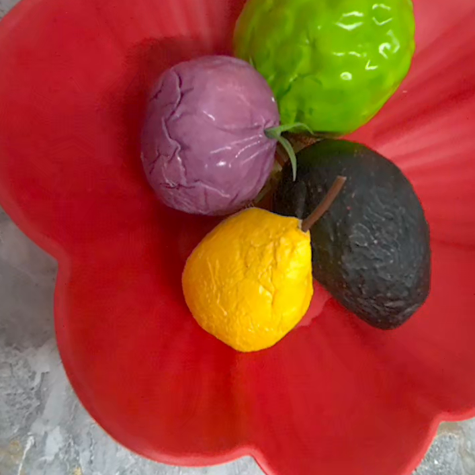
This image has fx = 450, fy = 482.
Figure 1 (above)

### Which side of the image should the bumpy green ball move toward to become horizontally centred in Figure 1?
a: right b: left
b: left

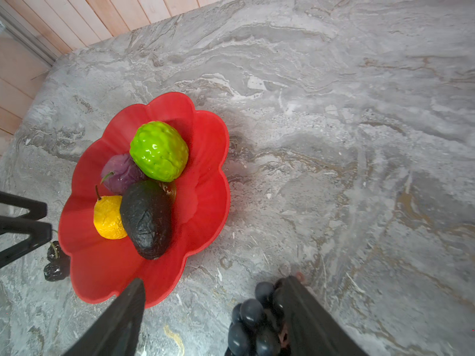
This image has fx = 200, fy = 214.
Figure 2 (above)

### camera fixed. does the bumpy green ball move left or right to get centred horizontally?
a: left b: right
b: right

